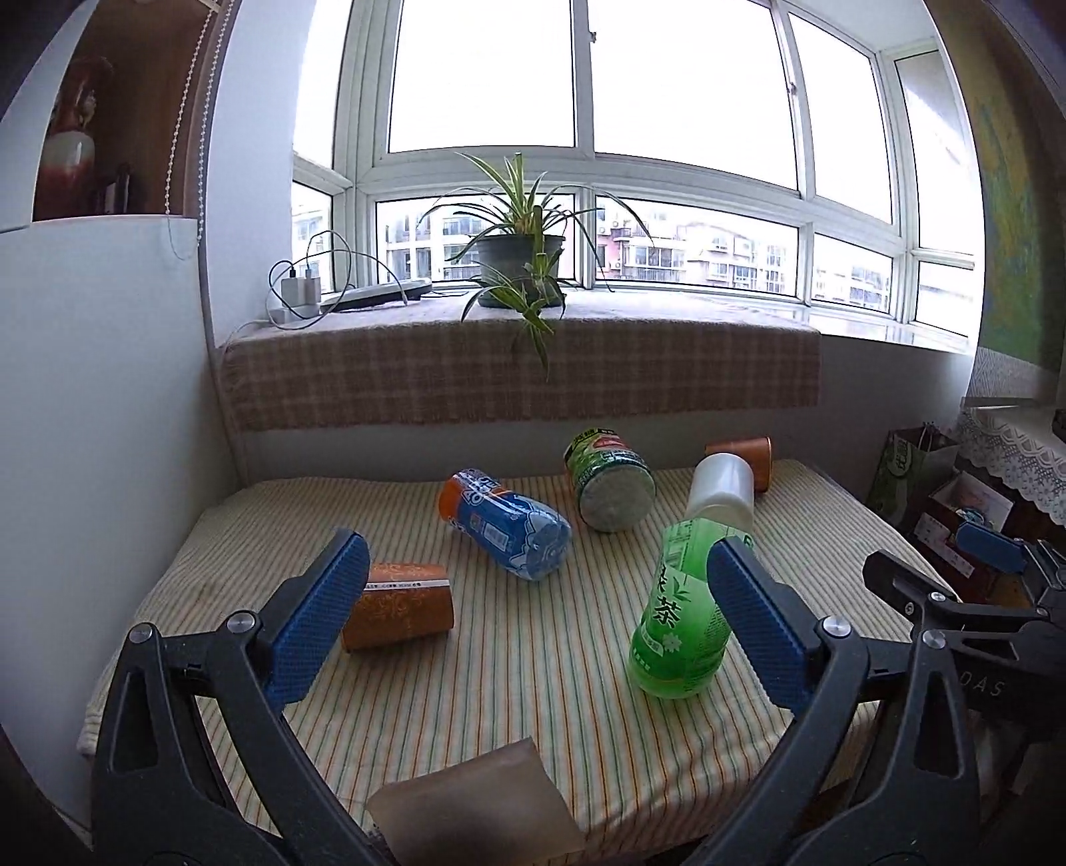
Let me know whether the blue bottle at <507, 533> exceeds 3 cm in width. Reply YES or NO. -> YES.
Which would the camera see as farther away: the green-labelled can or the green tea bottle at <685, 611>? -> The green-labelled can.
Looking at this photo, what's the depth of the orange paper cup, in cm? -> 25.5 cm.
